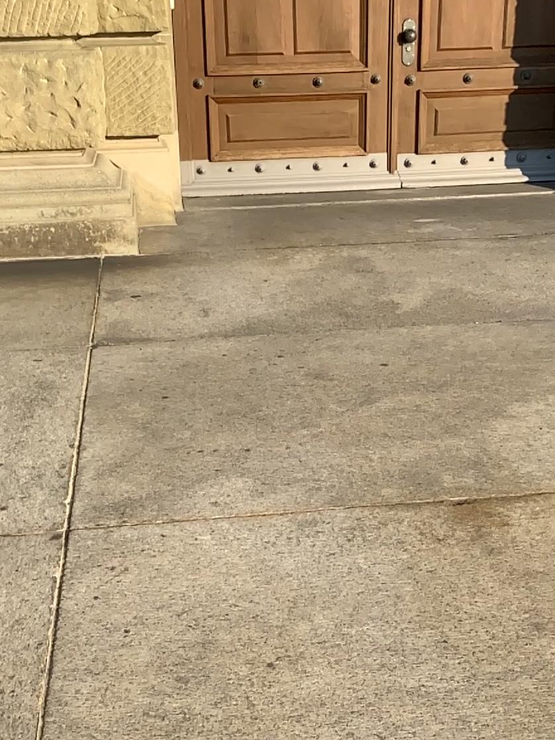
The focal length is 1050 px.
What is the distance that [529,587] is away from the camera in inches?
85.9

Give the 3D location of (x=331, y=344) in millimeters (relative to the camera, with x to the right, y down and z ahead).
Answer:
(188, -89, 3688)

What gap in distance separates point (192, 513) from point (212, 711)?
74 cm

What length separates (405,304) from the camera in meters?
4.12

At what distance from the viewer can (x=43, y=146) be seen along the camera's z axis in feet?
16.4

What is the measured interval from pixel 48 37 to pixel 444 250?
2078 millimetres

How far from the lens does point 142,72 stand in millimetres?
4943

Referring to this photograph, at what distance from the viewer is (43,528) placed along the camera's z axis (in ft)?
8.13

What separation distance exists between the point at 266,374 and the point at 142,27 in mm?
2241

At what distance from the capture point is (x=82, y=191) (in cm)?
492

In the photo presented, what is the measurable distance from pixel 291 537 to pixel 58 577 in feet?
1.73

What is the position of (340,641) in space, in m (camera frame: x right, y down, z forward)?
(0.12, 0.52, 2.02)

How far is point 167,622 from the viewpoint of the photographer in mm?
2095

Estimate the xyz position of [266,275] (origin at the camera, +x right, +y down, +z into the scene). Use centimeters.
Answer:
(-5, -41, 458)

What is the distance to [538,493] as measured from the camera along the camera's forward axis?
2.60 meters

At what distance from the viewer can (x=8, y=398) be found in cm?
325
